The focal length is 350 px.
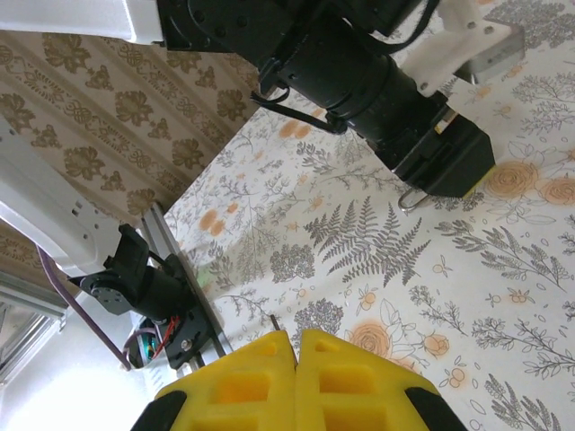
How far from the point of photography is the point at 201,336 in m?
0.43

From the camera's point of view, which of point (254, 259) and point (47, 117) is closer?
point (254, 259)

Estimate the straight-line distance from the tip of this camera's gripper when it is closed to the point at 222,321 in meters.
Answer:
0.36

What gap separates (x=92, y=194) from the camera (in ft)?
2.27

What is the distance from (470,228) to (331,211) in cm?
15.9

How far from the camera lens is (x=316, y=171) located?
0.48 meters

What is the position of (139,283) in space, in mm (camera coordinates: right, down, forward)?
(-183, 83, 425)

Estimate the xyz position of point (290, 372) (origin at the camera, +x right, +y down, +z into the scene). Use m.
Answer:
(0.000, 0.031, 0.069)

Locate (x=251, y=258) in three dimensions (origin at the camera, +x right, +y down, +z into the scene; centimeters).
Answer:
(-5.2, 5.7, 46.7)

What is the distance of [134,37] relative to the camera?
8.03 inches

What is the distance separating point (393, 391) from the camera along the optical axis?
2.43 inches

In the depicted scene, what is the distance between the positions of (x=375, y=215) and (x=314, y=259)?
83 millimetres

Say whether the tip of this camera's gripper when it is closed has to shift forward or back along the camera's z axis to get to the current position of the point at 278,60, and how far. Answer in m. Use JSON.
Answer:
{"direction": "forward", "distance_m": 0.131}

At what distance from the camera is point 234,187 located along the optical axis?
1.936 feet

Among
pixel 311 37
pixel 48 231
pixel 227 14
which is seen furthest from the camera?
pixel 48 231

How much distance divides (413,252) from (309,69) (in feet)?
0.64

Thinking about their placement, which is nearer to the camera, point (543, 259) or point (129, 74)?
point (543, 259)

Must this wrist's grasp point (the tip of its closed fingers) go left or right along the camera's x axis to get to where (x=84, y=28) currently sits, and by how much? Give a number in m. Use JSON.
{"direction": "left", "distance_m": 0.123}

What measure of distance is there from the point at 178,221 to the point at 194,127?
216 mm

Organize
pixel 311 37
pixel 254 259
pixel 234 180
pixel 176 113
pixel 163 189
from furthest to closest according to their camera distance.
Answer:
pixel 163 189 → pixel 176 113 → pixel 234 180 → pixel 254 259 → pixel 311 37

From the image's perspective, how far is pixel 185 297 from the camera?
47.9cm

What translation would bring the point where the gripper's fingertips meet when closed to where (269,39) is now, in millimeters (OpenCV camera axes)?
(-13, -138, 111)

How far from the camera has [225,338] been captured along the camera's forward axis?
41.5 cm

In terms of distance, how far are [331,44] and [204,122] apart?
56.8 cm

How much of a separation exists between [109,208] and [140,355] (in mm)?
345

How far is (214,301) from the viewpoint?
0.46 m

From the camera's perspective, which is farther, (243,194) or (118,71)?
(118,71)
